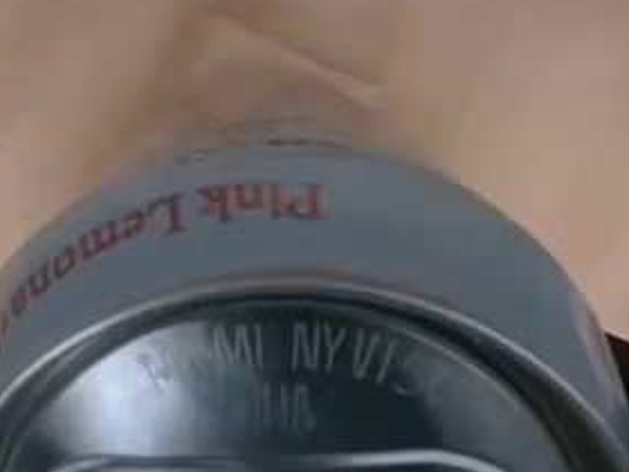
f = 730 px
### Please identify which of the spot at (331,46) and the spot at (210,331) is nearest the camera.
The spot at (210,331).

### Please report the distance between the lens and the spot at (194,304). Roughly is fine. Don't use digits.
Sixty-one millimetres.

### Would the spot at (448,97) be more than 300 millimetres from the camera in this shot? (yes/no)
No.

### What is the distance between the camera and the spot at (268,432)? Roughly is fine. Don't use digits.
Sixty-four millimetres.

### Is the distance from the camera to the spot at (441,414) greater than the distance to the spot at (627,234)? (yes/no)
No.

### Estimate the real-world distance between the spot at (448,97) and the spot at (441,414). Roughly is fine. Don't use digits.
One hundred thirteen millimetres.

